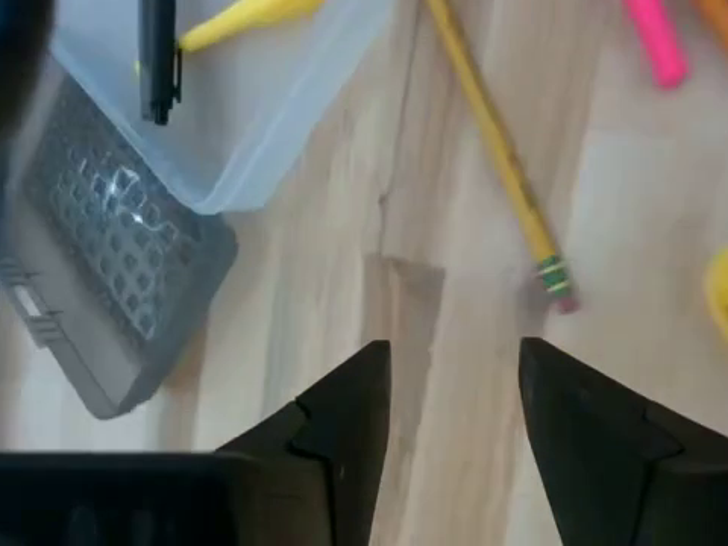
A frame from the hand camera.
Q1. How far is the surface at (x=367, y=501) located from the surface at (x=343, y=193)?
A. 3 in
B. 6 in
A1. B

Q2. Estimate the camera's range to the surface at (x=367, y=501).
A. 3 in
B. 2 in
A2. A

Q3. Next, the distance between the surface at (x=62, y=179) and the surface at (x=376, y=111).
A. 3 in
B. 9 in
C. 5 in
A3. B

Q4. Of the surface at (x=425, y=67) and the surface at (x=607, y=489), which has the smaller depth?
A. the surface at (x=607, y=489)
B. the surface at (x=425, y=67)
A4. A

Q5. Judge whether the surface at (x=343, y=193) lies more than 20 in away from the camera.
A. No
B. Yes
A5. A

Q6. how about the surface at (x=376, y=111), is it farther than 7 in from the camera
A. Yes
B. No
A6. A

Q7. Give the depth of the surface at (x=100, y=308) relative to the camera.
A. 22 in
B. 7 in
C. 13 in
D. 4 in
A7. C

